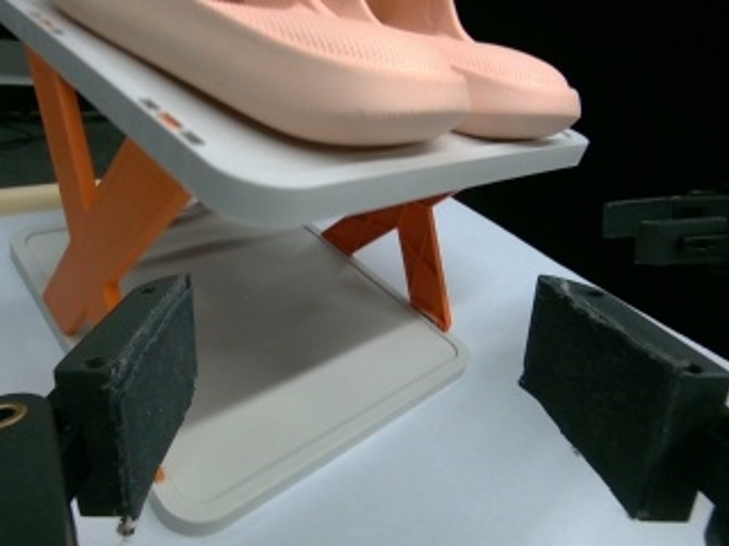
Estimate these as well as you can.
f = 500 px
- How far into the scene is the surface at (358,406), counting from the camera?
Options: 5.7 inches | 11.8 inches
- 11.8 inches
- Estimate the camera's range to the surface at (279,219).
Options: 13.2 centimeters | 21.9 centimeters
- 13.2 centimeters
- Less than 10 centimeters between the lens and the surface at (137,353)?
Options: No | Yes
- Yes
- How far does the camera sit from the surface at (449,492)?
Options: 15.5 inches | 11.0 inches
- 11.0 inches
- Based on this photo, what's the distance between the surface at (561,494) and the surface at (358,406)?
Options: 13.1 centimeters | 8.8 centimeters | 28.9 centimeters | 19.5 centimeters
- 13.1 centimeters
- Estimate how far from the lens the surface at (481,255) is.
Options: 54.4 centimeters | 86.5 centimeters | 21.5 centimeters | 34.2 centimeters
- 54.4 centimeters
